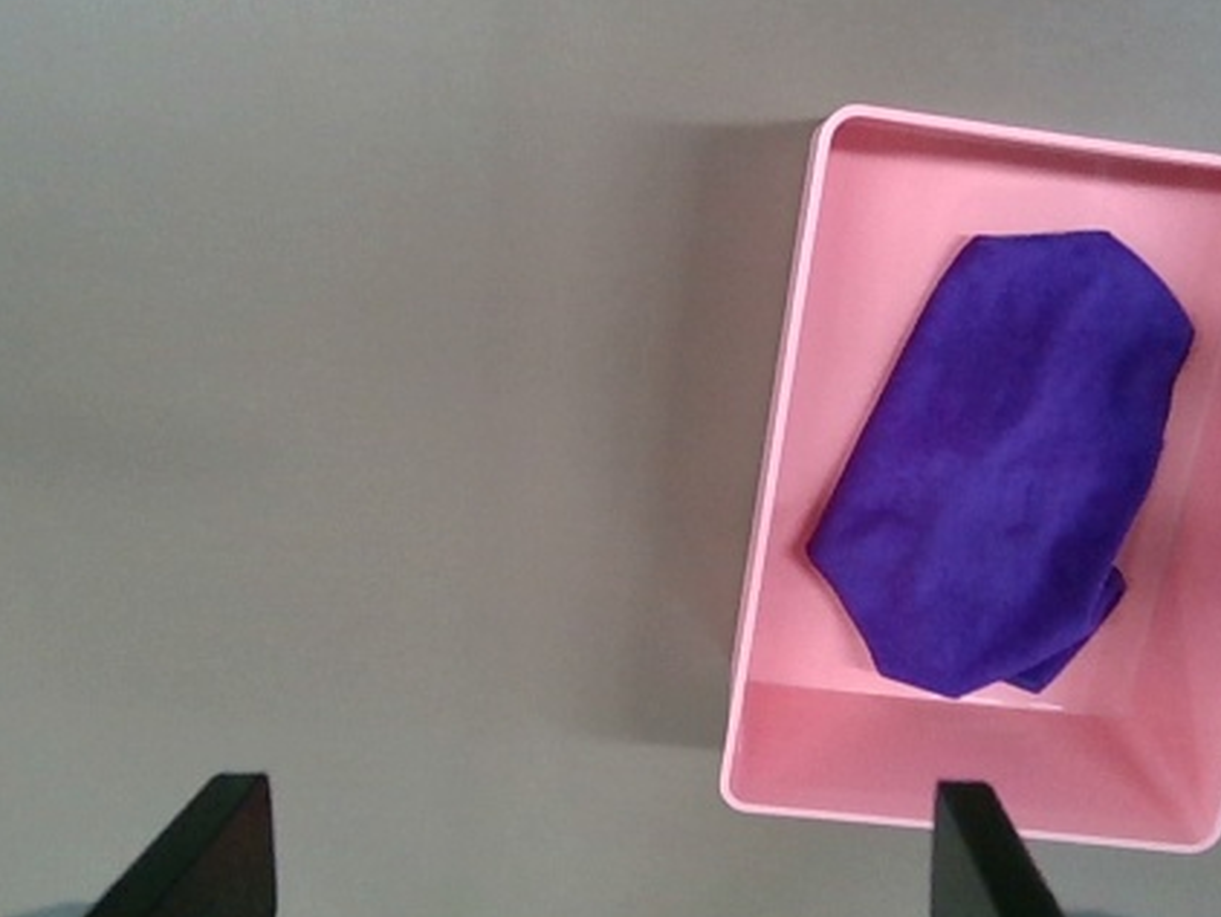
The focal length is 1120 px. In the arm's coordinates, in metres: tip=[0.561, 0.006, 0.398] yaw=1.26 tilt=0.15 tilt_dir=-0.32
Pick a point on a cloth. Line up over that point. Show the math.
Cloth: at (1011, 458)
Where the gripper would land: (659, 303)
Gap right in the picture ≈ 0.176 m
Gap up in the picture ≈ -0.080 m
Picture right, in the arm's axes = (cos(yaw), sin(yaw)) = (cos(1.26), sin(1.26)) = (0.306, 0.952)
Picture up, in the arm's axes = (-sin(yaw), cos(yaw)) = (-0.952, 0.306)
Move = gap right * picture right + gap up * picture up = 0.176 * (0.306, 0.952) + (-0.080) * (-0.952, 0.306) = (0.130, 0.143) m
Goal = tip + move = (0.561, 0.006) + (0.130, 0.143) = (0.691, 0.149) m
Length of the move = sqrt(0.130^2 + 0.143^2) = 0.193 m
Lined up already (within 0.02 m)? 0.193 >= 0.02, so no
